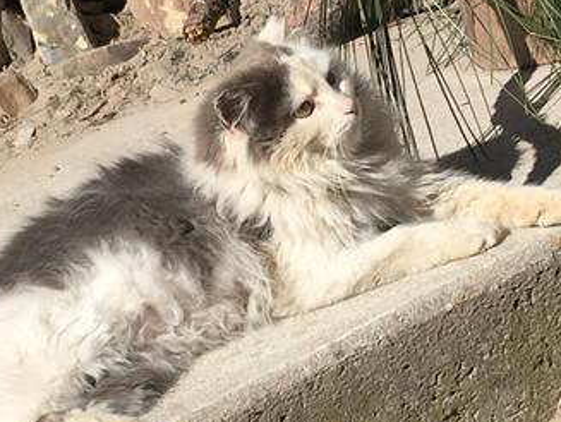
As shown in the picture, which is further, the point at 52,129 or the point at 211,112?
the point at 52,129

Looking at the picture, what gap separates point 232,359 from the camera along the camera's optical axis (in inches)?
122

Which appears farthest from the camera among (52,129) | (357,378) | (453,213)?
(52,129)

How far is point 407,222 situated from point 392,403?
2.20 feet

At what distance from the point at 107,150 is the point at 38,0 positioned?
3.88 feet

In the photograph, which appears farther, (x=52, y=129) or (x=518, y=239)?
(x=52, y=129)

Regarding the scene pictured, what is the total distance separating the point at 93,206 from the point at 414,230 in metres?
0.84

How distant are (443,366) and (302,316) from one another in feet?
1.26

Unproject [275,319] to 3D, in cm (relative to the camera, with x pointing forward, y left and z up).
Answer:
(328, 1, -28)

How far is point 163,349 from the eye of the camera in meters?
3.16

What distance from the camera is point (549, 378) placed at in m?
3.24

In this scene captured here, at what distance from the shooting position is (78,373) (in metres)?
3.03

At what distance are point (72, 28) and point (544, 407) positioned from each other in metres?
3.34

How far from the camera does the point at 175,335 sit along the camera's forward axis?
319cm

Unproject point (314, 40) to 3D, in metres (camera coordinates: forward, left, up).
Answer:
(3.68, -0.10, 0.48)

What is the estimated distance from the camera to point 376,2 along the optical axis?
12.3 feet

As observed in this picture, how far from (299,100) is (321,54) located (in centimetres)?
18

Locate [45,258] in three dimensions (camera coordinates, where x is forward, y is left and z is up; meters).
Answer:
(3.25, 0.59, -0.12)

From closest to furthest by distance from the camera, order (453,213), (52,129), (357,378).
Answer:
(357,378)
(453,213)
(52,129)

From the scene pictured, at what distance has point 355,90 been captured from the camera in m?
3.49

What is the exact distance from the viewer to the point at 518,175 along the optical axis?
381 cm

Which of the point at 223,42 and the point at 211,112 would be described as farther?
the point at 223,42

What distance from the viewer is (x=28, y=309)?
10.2ft
